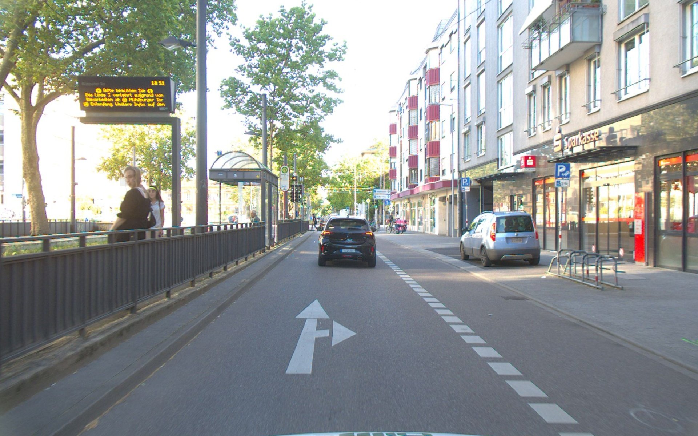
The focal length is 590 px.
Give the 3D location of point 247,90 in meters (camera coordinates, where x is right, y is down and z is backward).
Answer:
(-4.85, -5.35, -26.63)

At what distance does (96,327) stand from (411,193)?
53.6 meters

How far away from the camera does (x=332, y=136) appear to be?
27.0 m

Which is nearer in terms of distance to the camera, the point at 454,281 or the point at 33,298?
the point at 33,298

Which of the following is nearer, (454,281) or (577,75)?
(454,281)

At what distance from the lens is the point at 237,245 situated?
1396cm

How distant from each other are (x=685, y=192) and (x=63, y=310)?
49.1 feet

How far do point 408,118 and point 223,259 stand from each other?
178 feet

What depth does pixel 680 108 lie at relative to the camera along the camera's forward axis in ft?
50.4

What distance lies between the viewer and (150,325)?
698cm

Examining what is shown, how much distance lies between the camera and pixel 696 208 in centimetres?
1639

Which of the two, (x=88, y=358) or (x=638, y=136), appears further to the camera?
(x=638, y=136)

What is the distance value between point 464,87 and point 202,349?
114ft

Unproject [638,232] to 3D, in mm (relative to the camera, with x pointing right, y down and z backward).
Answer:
(8241, 503, -17057)

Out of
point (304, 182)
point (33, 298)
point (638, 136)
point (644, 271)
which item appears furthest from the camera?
point (304, 182)

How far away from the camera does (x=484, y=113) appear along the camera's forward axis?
33.6 m

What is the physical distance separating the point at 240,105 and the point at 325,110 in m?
3.85

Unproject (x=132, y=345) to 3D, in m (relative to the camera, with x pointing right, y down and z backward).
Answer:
(-2.27, 1.28, -5.99)

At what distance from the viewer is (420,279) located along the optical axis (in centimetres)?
1370

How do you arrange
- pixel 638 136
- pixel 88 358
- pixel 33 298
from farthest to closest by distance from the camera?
pixel 638 136, pixel 88 358, pixel 33 298

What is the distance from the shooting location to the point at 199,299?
9.14m

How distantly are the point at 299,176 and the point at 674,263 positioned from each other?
109 ft

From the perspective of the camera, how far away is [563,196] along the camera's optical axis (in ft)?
84.7
